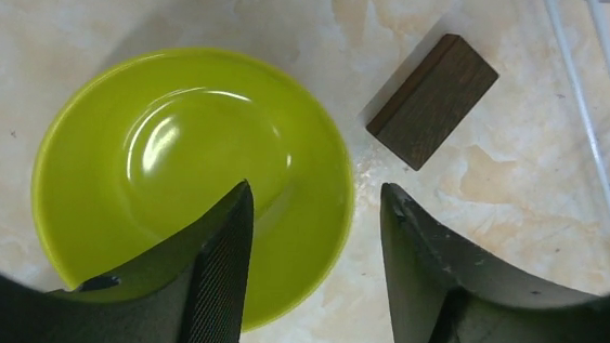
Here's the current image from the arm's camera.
> Sideways, where's the small lime-green bowl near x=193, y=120 compared to the fingertips (mm)? Use a full sentence.
The sideways correction needed to align the end effector with the small lime-green bowl is 53 millimeters to the left.
> The wood block, left of the hand or right of it? Use a full sentence.
With respect to the fingers, the wood block is located on the right.
> How far does the TCP still need to travel forward to reach the level of the wood block (mm)? Use a full sentence.
To be level with the wood block, the gripper must still advance 75 millimeters.
> how far ahead of the gripper tips is the small lime-green bowl along its axis
Measure in mm. Use a full sentence.
Ignoring sideways offset, the small lime-green bowl is ahead of the fingertips along the tool axis by 51 millimeters.
